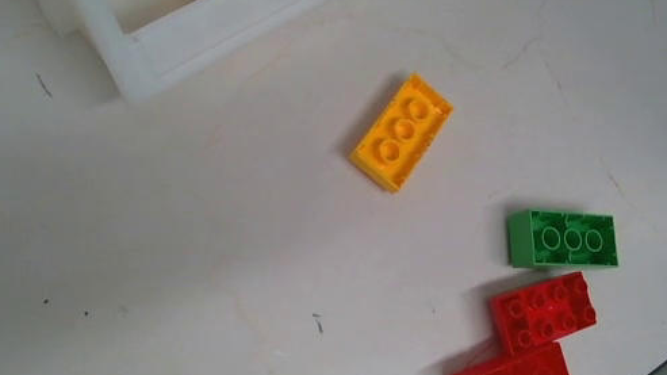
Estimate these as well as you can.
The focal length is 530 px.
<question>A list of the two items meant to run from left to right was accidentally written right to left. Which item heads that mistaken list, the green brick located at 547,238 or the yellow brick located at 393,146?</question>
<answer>The green brick.</answer>
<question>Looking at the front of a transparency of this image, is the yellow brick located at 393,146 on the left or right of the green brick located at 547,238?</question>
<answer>Left.</answer>
